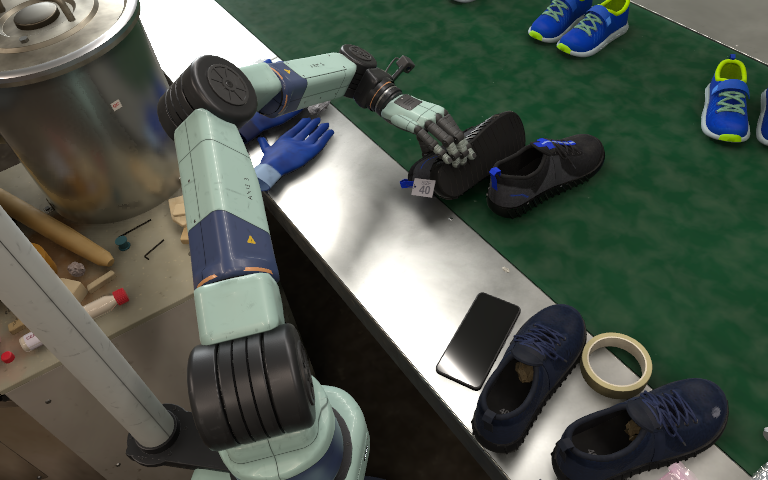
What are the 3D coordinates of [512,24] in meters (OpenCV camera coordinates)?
(0.308, -0.517, 1.515)

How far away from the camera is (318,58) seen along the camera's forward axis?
104.6cm

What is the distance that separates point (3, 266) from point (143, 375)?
0.633m

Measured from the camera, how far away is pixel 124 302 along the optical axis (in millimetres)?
1066

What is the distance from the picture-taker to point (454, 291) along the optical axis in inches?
40.24

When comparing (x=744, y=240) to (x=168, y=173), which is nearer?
(x=744, y=240)

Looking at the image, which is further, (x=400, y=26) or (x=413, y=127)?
(x=400, y=26)

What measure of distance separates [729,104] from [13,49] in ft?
4.050

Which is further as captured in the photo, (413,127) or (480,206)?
(480,206)

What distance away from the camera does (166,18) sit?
1699mm

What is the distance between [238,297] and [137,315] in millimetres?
448

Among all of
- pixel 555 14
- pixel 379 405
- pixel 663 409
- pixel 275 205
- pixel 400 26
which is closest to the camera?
pixel 663 409

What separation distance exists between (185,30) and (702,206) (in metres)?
1.300

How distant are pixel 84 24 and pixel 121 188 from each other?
289mm

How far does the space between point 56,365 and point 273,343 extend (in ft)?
1.799

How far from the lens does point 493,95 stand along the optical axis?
1.346m

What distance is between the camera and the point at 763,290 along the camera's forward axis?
3.177ft

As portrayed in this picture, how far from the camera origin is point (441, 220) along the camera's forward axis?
1.125 metres

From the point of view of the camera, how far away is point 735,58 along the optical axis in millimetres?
1344

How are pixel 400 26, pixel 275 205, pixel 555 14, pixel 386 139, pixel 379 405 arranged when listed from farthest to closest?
pixel 379 405
pixel 400 26
pixel 555 14
pixel 386 139
pixel 275 205

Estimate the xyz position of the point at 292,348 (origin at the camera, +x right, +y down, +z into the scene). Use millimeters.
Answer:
(-96, 113, 660)

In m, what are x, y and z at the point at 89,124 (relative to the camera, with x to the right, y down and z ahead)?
(-0.489, -0.192, 1.048)

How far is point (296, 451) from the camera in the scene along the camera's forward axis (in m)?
0.722
